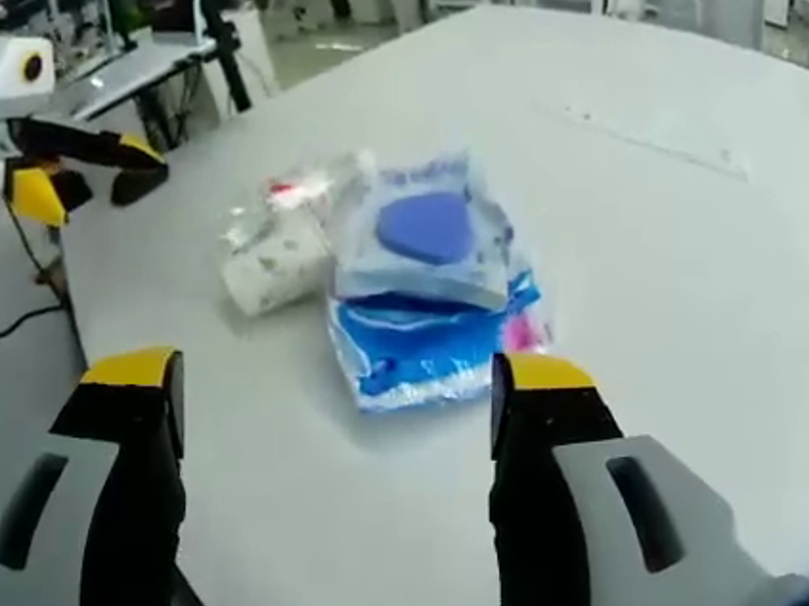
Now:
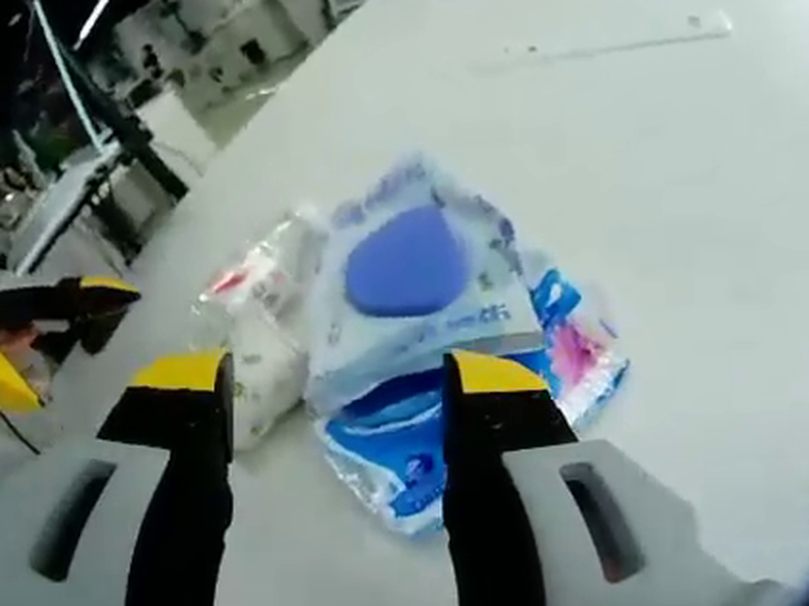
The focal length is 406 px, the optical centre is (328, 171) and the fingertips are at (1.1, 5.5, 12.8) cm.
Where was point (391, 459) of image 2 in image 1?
[368, 350]
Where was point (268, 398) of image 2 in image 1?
[290, 280]
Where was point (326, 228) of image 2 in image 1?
[372, 180]
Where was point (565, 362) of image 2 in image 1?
[510, 336]
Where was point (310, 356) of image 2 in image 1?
[337, 259]
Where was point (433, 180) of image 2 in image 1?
[469, 179]
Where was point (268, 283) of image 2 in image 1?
[314, 202]
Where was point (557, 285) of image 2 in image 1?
[527, 281]
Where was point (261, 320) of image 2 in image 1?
[307, 221]
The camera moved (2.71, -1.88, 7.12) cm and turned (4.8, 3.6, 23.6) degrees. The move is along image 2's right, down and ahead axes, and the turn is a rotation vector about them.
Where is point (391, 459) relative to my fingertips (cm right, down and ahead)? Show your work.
Same point in image 1: (368, 350)
Lens distortion: too large to triangulate
Estimated depth ≈ 13.9 cm
Right of the camera ≈ 2.7 cm
Down from the camera ≈ 12.3 cm
Offset = (right, down, depth) - fingertips = (2.7, 12.3, 13.9) - (1.1, 5.5, 12.8) = (1.6, 6.8, 1.1) cm
Would closing now pinch that exact spot? no
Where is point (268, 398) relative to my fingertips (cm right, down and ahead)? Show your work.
Same point in image 1: (290, 280)
Lens distortion: too large to triangulate
Estimated depth ≈ 20.3 cm
Right of the camera ≈ -3.4 cm
Down from the camera ≈ 13.0 cm
Offset = (right, down, depth) - fingertips = (-3.4, 13.0, 20.3) - (1.1, 5.5, 12.8) = (-4.5, 7.5, 7.5) cm
Would closing now pinch that exact spot? no
